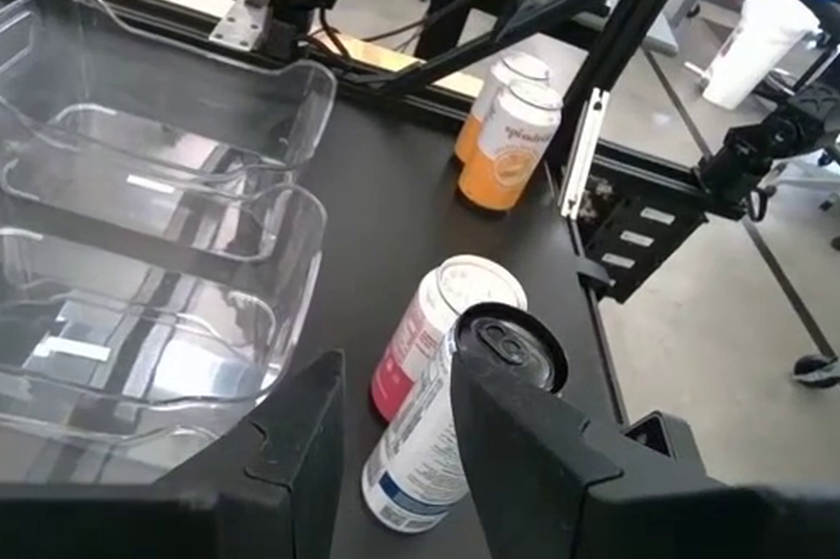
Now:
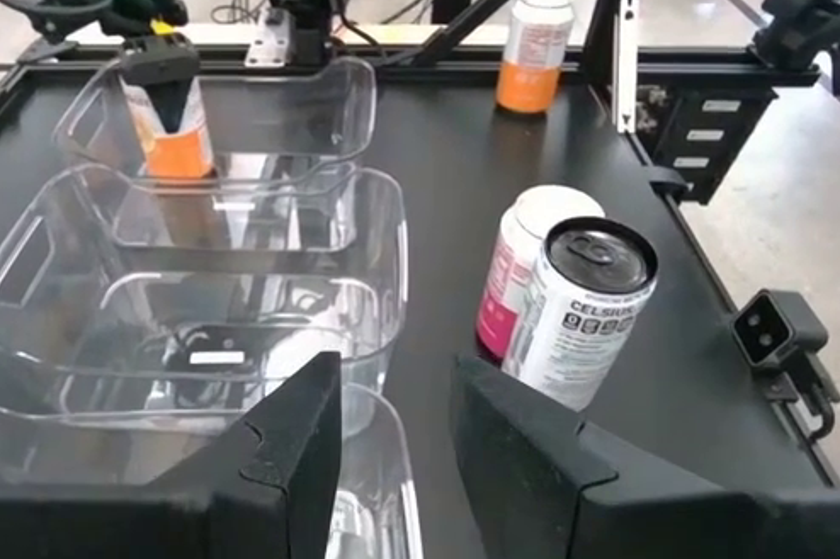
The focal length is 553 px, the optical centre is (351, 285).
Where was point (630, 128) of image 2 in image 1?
[572, 213]
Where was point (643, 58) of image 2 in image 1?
[600, 150]
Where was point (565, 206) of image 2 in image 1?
[488, 286]
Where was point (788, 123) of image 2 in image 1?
[708, 245]
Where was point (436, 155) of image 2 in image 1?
[380, 188]
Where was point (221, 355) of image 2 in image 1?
[86, 348]
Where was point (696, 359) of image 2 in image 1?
hidden
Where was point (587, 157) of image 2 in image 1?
[526, 229]
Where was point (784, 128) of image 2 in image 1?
[704, 249]
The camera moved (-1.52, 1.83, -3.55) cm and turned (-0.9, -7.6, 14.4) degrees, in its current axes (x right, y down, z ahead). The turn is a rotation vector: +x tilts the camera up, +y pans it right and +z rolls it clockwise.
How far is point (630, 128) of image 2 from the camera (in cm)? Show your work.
Same point in image 1: (572, 213)
Lens distortion: small
Corrected for the turn = (572, 213) rotated by (0.9, 7.6, -14.4) degrees = (634, 134)
Disparity in y = 134 - 128 = 6 px, too small to triangulate
Depth ≈ 64.9 cm
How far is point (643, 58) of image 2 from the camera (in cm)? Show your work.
Same point in image 1: (600, 150)
Lens distortion: small
Corrected for the turn = (600, 150) rotated by (0.9, 7.6, -14.4) degrees = (648, 60)
Disparity in x = 648 - 643 = 5 px, too small to triangulate
Depth ≈ 76.4 cm
